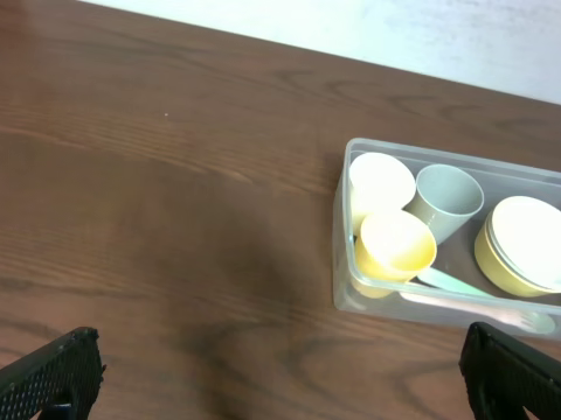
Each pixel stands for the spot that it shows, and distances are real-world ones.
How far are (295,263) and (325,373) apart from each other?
0.413ft

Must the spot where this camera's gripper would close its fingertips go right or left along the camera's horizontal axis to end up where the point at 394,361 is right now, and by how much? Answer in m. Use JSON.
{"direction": "right", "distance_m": 0.122}

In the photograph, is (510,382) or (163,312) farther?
(163,312)

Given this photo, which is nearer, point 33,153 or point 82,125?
point 33,153

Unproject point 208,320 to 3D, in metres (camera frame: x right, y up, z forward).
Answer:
(-0.075, -0.115, 0.392)

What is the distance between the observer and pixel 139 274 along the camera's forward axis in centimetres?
40.9

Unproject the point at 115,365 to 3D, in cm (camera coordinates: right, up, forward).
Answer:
(-15.6, -14.7, 35.3)

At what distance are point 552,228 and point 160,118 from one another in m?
0.534

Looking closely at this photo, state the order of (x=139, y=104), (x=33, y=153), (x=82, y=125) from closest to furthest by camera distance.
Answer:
(x=33, y=153)
(x=82, y=125)
(x=139, y=104)

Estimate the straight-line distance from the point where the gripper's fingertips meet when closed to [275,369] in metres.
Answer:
0.306

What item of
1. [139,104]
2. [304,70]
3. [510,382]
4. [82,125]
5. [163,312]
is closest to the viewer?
[510,382]

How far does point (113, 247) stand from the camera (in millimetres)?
422

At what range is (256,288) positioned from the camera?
0.421m

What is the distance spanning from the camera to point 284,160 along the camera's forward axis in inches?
21.22

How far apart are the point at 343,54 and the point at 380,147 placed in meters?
0.335

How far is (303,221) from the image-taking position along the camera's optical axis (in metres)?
0.484

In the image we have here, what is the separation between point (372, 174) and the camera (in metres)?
0.430

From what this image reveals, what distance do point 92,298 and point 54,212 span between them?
12.3cm

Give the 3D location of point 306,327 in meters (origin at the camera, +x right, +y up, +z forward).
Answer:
(0.028, -0.125, 0.405)

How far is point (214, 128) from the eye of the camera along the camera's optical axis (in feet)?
1.823

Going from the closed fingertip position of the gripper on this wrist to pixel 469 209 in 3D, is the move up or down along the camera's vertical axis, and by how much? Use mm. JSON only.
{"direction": "up", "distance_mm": 35}

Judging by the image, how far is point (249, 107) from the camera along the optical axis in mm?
592

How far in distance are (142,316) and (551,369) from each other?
377 mm

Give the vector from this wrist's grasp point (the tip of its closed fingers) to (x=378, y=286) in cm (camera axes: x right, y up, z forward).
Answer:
(8.9, -3.4, 24.4)

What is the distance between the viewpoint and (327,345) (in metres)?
0.396

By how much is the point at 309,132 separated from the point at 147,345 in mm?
372
